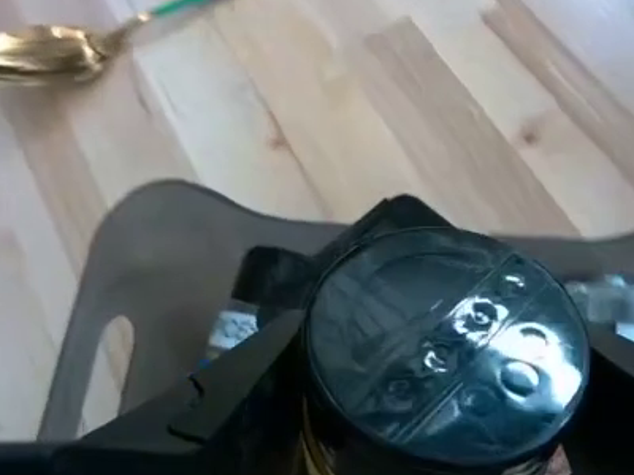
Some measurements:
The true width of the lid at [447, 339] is 4.3 centimeters.
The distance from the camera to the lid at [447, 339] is 8.1 centimeters.
